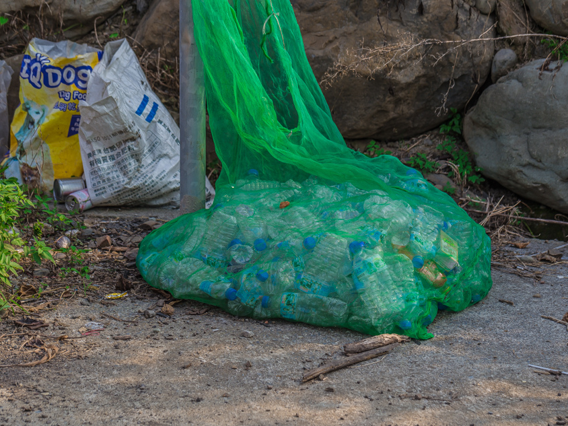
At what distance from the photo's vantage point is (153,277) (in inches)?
102

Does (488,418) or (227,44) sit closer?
(488,418)

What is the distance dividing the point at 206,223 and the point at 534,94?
109 inches

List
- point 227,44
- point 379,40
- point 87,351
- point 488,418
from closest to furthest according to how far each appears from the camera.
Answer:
point 488,418 < point 87,351 < point 227,44 < point 379,40

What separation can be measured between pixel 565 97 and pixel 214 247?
2905 millimetres

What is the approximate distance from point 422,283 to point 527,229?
201 cm

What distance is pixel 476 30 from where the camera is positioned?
418 centimetres

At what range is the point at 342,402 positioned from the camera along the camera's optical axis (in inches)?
67.1

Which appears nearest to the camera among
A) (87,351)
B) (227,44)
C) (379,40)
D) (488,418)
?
(488,418)

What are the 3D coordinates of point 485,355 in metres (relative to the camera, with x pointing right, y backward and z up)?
(0.81, -2.05, -0.57)

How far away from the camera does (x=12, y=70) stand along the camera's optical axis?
4307mm

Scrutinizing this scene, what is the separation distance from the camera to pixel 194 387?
5.83 ft

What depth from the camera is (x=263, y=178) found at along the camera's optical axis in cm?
292

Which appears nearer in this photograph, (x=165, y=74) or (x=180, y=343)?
(x=180, y=343)

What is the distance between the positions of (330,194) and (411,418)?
1.33 m

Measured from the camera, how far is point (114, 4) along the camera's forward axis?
460 centimetres

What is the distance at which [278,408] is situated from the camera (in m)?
1.66

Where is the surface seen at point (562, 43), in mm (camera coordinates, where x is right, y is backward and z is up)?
(2171, -3953, 1320)

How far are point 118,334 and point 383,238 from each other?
124 centimetres

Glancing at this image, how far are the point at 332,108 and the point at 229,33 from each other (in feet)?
6.25

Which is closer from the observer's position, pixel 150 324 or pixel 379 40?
pixel 150 324

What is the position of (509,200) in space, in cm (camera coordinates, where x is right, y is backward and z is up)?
(184, -414, 10)

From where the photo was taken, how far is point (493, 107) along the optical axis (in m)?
4.06
